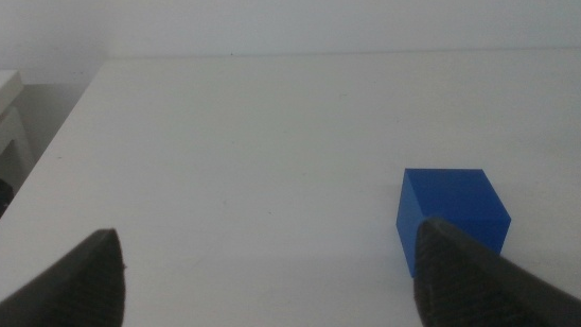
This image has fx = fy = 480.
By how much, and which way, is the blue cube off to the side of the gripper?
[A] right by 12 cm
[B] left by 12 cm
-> A
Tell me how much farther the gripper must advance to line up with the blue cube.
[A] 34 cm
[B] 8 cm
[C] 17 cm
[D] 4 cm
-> C
